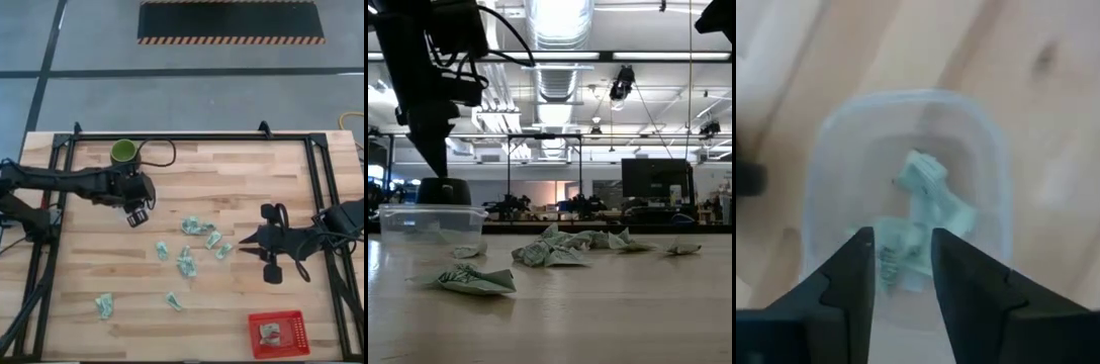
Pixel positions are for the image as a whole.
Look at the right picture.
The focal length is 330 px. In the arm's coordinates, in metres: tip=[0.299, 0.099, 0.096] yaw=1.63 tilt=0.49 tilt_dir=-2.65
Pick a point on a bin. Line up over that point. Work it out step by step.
Bin: pixel (842, 163)
Where the gripper would land: (923, 231)
Offset right in the picture ≈ -0.052 m
Offset up in the picture ≈ 0.043 m
Picture right, in the arm's axes = (cos(yaw), sin(yaw)) = (cos(1.63), sin(1.63)) = (-0.059, 0.998)
Picture up, in the arm's axes = (-sin(yaw), cos(yaw)) = (-0.998, -0.059)
Move = offset right · picture right + offset up · picture up = -0.052 · (-0.059, 0.998) + 0.043 · (-0.998, -0.059) = (-0.040, -0.054) m
Goal = tip + move = (0.299, 0.099) + (-0.040, -0.054) = (0.259, 0.045) m
Length of the move = √((-0.040)² + (-0.054)²) = 0.067 m
Lined up before the move (within 0.02 m)? 0.067 ≥ 0.02, so no
